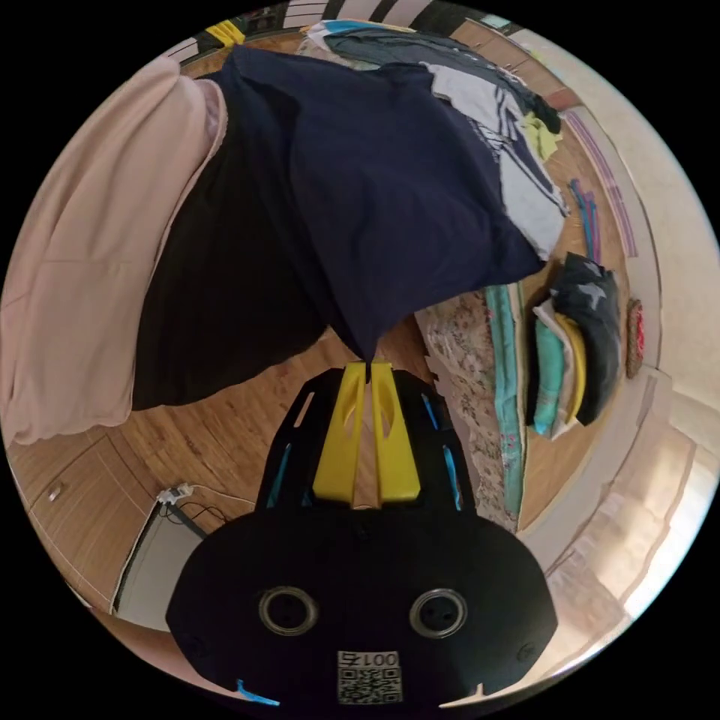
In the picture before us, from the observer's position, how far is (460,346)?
0.49 meters

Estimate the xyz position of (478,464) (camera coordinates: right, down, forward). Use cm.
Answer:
(46.5, 39.5, 70.9)

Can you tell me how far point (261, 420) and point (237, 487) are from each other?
438 mm

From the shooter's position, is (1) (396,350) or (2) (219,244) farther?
(1) (396,350)

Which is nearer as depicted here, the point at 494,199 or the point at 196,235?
the point at 196,235

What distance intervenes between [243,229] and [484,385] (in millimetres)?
550

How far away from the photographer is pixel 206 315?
11.8 cm

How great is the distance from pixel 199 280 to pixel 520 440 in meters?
0.67

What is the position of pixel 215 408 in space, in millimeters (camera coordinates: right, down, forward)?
(-598, 176, 734)

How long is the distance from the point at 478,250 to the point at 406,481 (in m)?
0.31

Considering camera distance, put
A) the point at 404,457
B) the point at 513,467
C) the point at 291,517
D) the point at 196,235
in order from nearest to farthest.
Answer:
the point at 291,517 < the point at 404,457 < the point at 196,235 < the point at 513,467

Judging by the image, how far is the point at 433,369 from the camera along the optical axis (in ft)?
2.89

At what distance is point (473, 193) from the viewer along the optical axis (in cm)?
22.1

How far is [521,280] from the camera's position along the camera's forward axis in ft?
1.02

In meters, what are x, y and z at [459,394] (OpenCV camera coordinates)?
(0.311, 0.091, 0.623)

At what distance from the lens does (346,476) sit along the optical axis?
0.06 metres

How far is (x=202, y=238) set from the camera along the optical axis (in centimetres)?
9.7

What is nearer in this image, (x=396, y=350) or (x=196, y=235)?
(x=196, y=235)

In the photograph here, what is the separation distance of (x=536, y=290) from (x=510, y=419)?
312 millimetres

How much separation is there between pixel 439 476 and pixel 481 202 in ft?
1.19

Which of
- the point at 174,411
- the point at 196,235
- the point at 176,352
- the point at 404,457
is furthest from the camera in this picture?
the point at 174,411

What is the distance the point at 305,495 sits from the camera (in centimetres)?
5.7

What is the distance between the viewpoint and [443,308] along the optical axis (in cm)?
51.2
